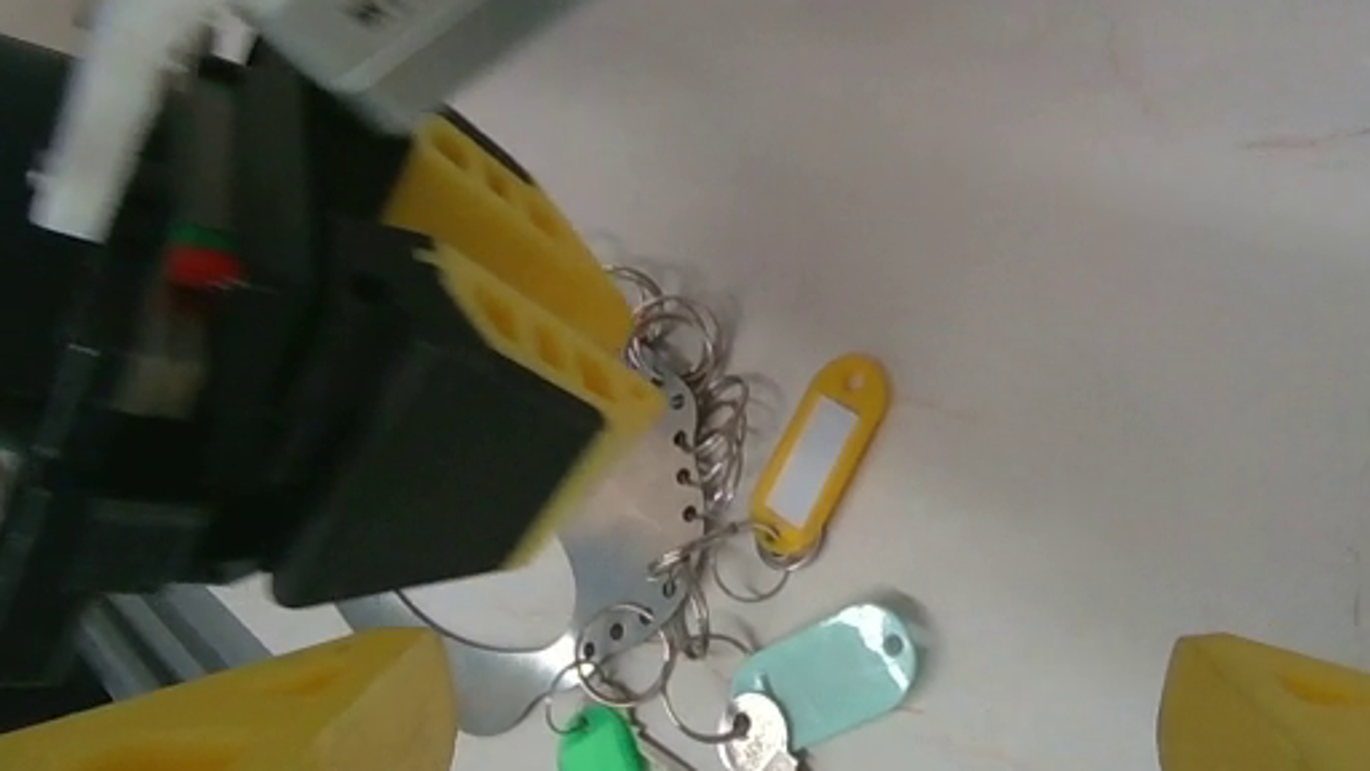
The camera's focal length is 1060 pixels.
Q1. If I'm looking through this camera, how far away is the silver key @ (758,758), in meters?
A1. 0.225m

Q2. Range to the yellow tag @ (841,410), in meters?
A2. 0.242m

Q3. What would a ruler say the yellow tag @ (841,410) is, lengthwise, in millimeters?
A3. 50mm

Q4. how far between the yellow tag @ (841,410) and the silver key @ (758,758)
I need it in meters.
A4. 0.077m

